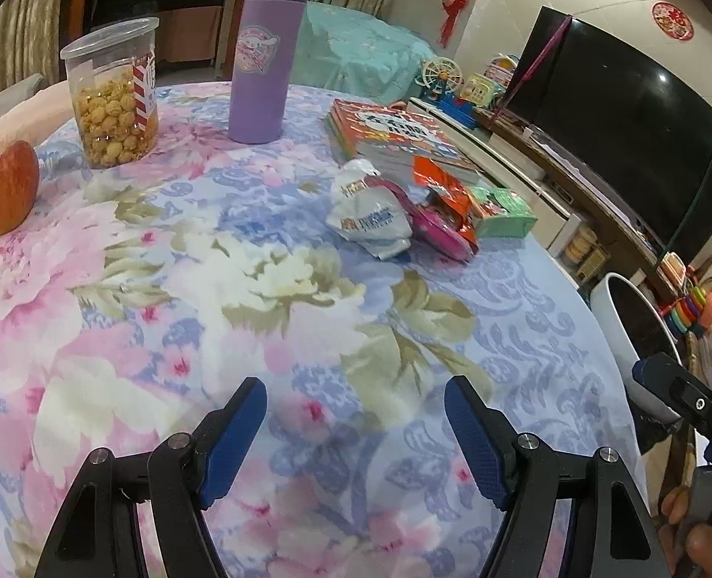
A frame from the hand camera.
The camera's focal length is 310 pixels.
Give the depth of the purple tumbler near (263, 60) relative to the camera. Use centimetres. 21.8 centimetres
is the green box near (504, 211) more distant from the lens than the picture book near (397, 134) nope
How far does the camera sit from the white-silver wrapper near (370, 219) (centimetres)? 18.8 centimetres
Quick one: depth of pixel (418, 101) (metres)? 1.510 metres
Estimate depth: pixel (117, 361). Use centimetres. 11.3 centimetres
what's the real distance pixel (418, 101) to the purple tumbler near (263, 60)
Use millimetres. 1621 millimetres
